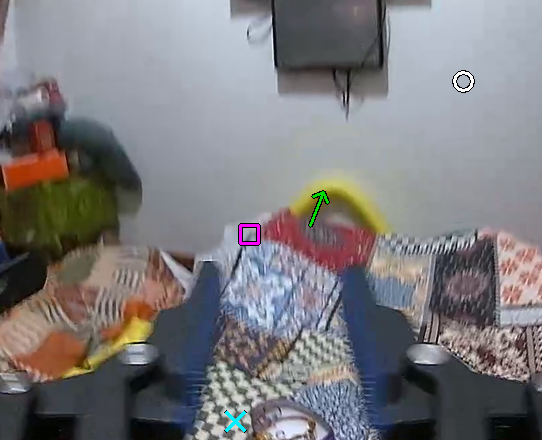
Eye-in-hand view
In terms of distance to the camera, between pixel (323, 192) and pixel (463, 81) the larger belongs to pixel (323, 192).
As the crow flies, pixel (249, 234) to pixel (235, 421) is forty-seven centimetres.
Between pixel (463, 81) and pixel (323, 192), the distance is sixty-seven centimetres.
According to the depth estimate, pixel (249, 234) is eighty-nine centimetres from the camera.
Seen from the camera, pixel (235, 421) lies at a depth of forty-eight centimetres.
